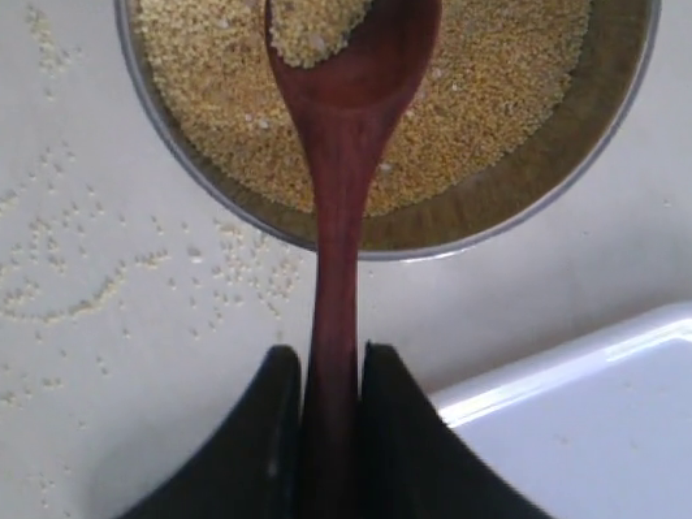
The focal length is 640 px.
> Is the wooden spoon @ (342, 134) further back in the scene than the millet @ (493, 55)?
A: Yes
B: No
B: No
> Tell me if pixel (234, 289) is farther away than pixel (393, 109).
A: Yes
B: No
A: Yes
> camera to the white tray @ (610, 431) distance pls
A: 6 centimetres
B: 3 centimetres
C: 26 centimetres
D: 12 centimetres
C: 26 centimetres
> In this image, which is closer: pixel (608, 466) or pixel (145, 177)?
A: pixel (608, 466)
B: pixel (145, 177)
B: pixel (145, 177)
